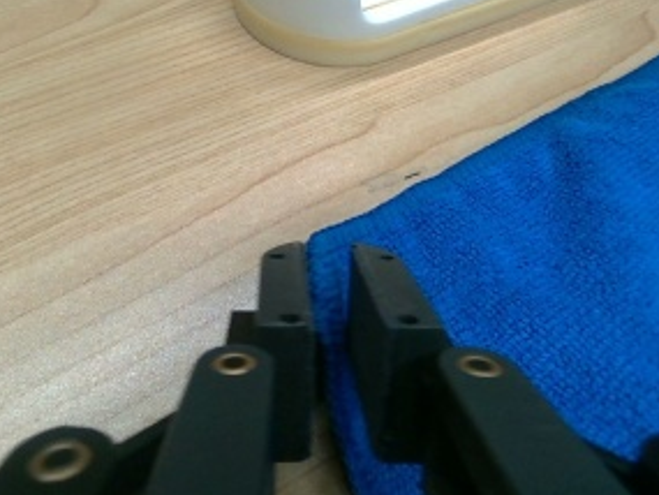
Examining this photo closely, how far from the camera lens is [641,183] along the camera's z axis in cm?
15.0

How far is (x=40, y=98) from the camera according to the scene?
13.7 cm

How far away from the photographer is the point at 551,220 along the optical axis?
122 mm

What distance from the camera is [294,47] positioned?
159 millimetres

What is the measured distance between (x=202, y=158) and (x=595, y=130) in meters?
0.116

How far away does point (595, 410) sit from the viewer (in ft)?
0.308

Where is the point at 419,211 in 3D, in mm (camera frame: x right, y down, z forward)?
(20, -8, 117)

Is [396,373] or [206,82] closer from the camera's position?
[396,373]

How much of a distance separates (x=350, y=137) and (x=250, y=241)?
0.047 m

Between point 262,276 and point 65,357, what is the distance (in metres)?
0.049

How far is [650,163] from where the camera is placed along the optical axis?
0.506 feet

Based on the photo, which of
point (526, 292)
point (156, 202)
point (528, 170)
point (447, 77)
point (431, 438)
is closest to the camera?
point (431, 438)

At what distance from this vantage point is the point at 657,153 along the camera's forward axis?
6.16 inches

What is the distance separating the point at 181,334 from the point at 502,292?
0.068 meters

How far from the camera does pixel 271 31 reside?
6.18 inches

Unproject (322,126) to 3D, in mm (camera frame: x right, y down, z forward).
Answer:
(-2, -36, 149)

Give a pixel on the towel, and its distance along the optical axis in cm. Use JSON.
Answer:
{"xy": [597, 234], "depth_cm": 12.4}

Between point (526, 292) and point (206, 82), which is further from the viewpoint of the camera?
point (206, 82)
